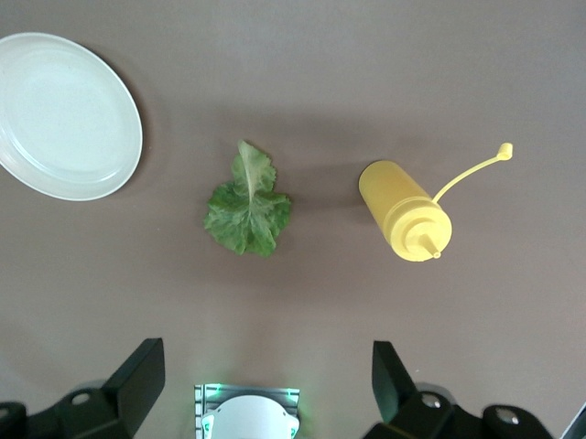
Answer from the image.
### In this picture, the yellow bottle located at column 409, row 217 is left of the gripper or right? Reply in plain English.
Confirmed: right.

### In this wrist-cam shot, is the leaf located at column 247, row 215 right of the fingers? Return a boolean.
False

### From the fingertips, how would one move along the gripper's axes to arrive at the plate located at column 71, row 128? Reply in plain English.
Go 27.4 cm left, 14.4 cm up and 31.0 cm forward.

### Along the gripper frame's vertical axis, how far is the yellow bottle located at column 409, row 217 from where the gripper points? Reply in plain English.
4.2 cm up relative to the gripper axis.

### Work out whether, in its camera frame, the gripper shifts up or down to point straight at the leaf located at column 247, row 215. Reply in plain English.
It has to go up to point at the leaf located at column 247, row 215.

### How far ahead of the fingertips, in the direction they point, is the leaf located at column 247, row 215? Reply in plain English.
About 33.8 cm.

